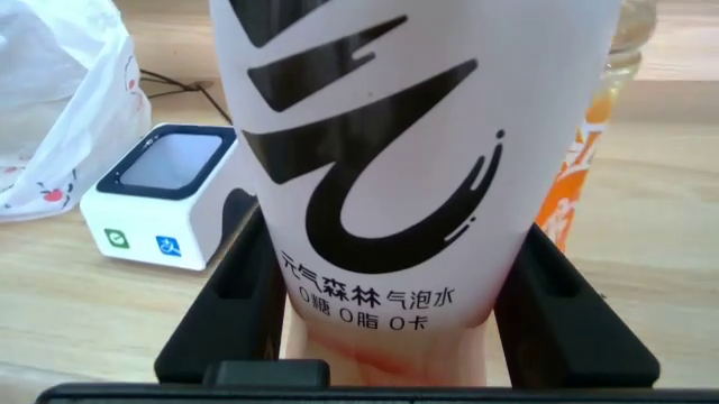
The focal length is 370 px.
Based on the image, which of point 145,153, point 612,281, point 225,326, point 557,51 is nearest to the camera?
point 557,51

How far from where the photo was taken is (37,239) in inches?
12.75

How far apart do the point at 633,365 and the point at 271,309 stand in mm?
71

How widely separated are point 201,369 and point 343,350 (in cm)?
3.6

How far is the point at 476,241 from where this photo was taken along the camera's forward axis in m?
0.070

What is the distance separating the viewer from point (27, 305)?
10.49 inches

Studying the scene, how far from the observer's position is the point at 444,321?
0.081 metres

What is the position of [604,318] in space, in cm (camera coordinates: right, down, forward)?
(5.0, 2.4, 7.3)

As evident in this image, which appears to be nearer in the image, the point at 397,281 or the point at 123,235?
the point at 397,281

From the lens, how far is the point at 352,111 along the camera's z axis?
0.178 ft

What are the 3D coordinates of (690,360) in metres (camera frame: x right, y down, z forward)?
(0.186, 0.089, 0.202)

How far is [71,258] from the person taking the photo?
30.3cm

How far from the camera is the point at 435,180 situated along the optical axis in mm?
60

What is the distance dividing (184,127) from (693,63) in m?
0.613

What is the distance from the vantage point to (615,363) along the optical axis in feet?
0.212

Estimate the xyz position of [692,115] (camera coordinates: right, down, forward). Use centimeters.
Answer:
(37.7, -9.7, 40.6)

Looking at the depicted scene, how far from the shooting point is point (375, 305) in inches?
3.02

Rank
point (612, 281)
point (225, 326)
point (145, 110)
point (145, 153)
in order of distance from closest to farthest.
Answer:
point (225, 326) → point (612, 281) → point (145, 153) → point (145, 110)

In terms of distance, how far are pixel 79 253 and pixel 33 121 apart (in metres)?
0.348

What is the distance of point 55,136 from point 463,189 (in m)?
0.392

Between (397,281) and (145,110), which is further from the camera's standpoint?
(145,110)

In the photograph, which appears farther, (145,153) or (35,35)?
(35,35)

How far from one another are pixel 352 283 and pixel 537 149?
42mm
